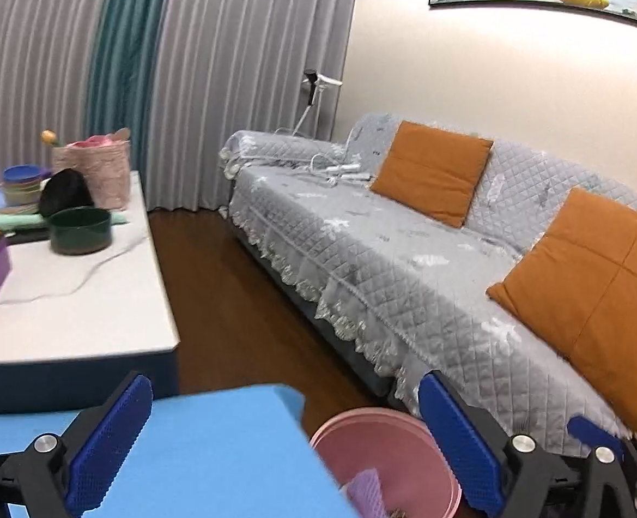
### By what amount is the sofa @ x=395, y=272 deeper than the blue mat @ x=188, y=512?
20.2 inches

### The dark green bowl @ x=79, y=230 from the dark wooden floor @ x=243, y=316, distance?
29.4 inches

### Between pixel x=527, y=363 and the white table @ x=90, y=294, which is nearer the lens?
The white table @ x=90, y=294

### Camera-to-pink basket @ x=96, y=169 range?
27.1 inches

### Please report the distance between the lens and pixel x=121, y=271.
19.7 inches

